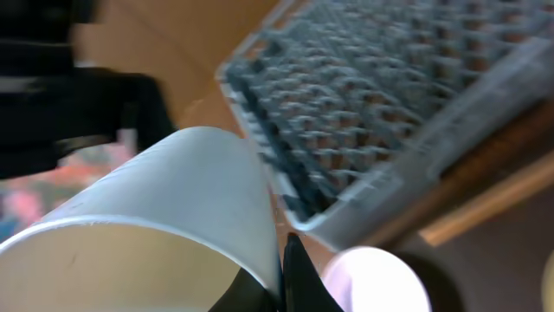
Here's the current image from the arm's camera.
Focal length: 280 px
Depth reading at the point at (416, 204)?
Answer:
362 mm
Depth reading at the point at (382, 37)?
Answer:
516 mm
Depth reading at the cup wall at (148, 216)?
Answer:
64 mm
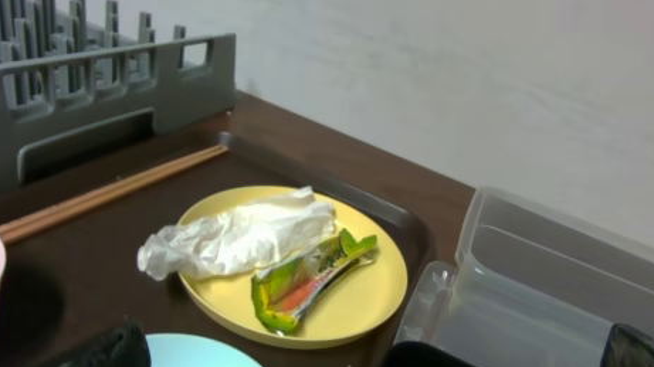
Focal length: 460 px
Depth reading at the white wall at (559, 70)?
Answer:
507 mm
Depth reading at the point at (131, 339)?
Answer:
92 mm
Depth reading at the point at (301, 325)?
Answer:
321 mm
